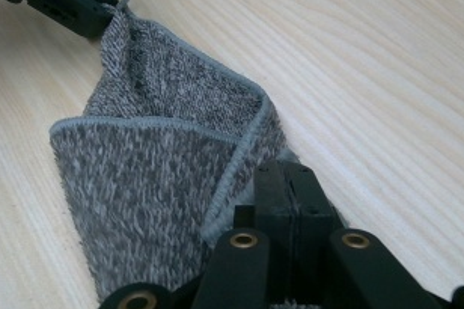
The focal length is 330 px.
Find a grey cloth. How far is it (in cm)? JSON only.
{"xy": [160, 151], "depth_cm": 16.4}
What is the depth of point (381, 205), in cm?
17.2
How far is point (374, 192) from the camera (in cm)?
17.5
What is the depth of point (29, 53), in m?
0.22
